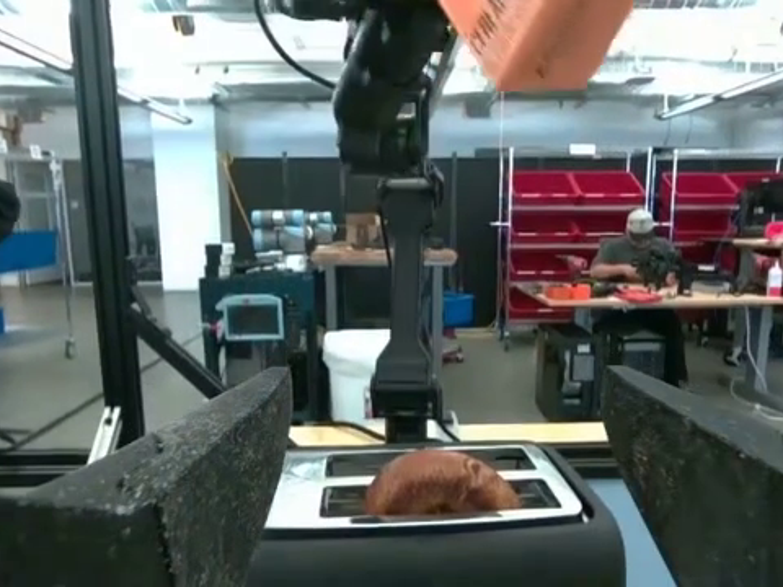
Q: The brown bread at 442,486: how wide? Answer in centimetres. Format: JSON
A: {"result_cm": 3.3}
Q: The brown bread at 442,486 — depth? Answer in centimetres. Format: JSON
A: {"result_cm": 28.1}
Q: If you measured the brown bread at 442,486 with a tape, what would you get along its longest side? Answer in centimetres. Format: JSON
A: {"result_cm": 7.7}
